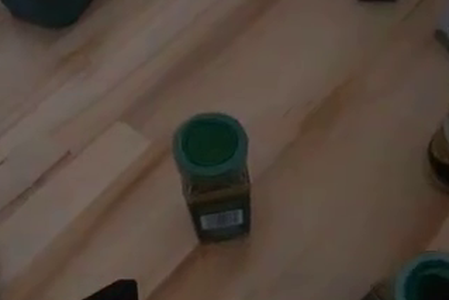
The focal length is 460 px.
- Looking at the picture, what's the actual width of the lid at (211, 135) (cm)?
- roughly 4.3 centimeters
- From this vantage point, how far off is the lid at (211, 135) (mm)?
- Estimated at 275 millimeters.
